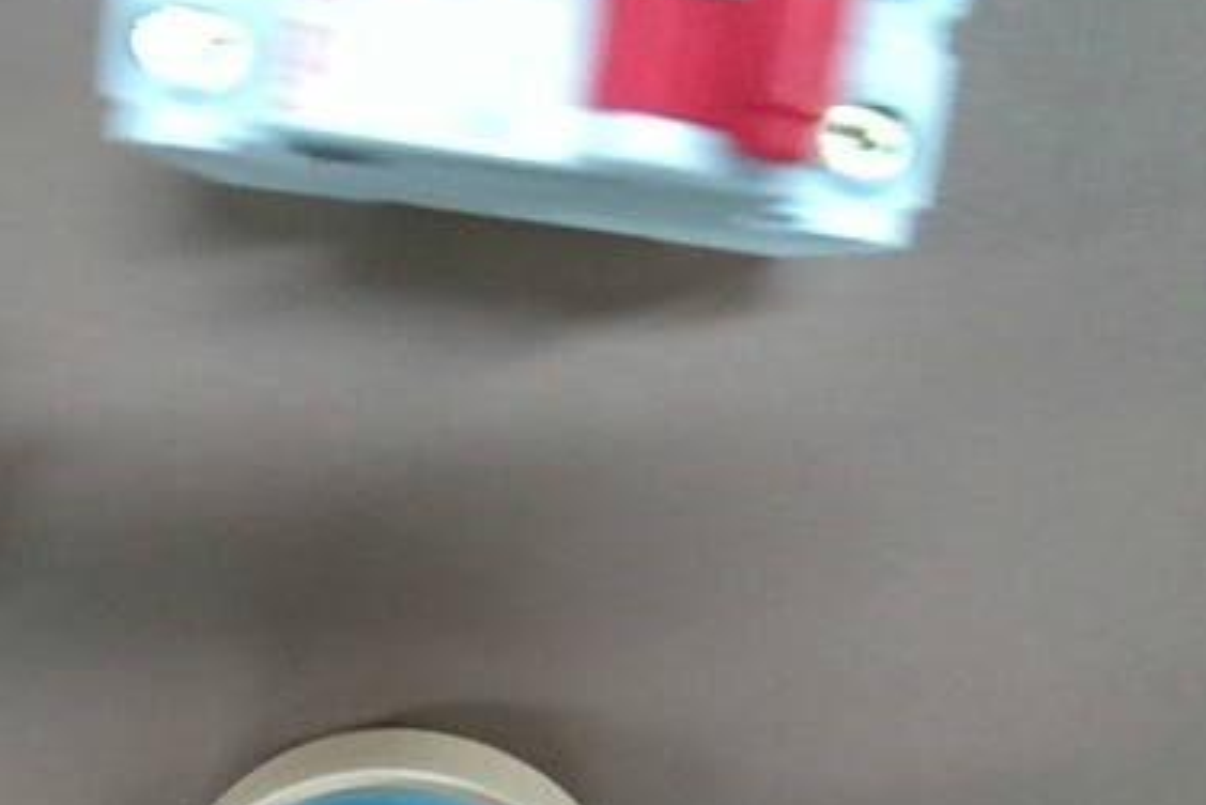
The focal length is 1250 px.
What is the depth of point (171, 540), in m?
0.166
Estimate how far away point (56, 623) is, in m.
0.168
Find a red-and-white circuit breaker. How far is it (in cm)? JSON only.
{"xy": [662, 20], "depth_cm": 9.0}
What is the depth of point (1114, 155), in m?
0.156
